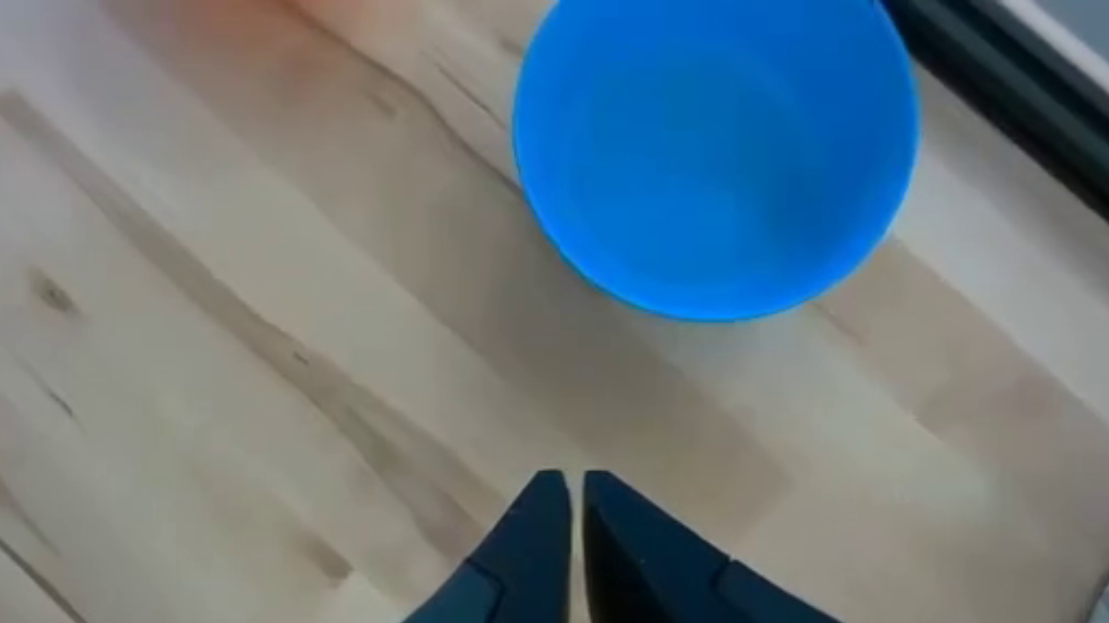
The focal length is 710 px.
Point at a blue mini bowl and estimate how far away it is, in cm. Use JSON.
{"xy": [715, 123], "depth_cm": 24.9}
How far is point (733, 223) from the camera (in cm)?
25.1
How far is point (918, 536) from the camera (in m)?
0.25
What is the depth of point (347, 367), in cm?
26.0
